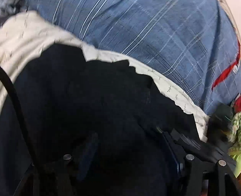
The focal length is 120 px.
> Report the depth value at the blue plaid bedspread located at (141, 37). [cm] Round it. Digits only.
28
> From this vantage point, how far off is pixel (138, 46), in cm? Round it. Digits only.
30
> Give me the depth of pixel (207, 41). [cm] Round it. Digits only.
30
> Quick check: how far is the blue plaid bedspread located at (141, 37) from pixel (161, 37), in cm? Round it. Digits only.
6
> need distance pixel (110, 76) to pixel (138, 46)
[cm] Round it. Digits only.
14
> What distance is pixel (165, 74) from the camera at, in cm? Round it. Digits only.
36
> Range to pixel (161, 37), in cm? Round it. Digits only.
29
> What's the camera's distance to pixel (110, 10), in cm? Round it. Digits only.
22
